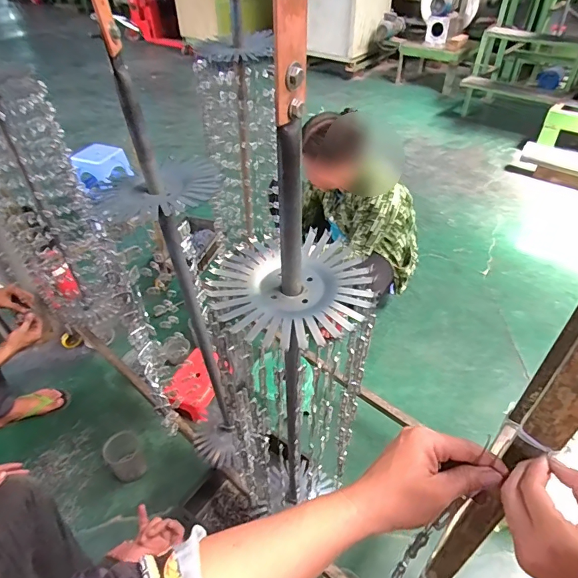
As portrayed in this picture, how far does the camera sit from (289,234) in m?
0.468

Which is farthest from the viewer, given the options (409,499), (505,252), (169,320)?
(505,252)

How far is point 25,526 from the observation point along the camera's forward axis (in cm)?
93.0

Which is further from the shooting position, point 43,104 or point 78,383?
point 78,383

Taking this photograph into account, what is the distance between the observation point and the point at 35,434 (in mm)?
1517

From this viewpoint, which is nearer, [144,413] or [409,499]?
[409,499]

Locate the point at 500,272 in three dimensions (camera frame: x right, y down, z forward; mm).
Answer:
(1052, -85, 2097)

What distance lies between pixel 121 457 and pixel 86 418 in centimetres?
24.2

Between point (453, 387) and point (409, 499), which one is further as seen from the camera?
point (453, 387)

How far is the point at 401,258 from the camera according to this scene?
1.715 meters

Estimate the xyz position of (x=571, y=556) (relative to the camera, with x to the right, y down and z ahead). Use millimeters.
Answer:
(179, 169, 267)

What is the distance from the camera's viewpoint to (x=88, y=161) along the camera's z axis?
7.701ft

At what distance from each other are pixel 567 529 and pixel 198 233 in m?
2.209

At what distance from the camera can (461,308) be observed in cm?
202.5

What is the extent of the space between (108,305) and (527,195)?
2.409m

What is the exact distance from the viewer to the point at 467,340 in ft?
5.697

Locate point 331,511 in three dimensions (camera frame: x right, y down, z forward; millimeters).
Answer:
(33, 173, 327)

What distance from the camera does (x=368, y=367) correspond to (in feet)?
5.899

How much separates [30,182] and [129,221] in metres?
0.494

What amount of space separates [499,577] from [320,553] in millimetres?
1094

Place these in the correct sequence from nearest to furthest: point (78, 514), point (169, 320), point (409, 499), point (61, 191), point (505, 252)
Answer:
point (409, 499) < point (169, 320) < point (61, 191) < point (78, 514) < point (505, 252)

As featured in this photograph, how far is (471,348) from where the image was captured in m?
1.698

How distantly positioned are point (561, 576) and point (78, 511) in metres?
1.377
